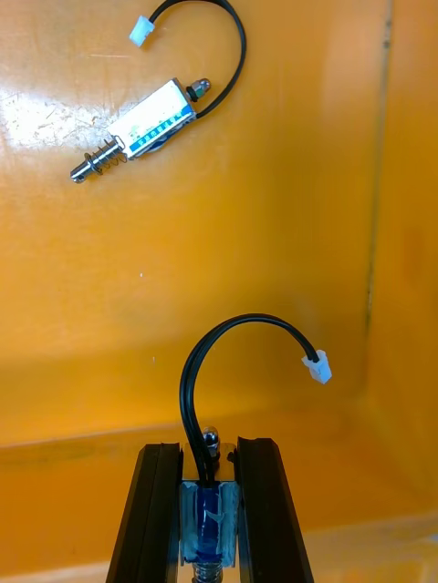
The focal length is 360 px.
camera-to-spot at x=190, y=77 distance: 13.6cm
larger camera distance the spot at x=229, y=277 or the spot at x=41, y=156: the spot at x=229, y=277
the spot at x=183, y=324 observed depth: 17.7cm
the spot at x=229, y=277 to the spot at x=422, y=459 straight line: 11.6cm
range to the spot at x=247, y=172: 15.2cm
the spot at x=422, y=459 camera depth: 15.3cm
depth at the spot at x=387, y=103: 14.4cm
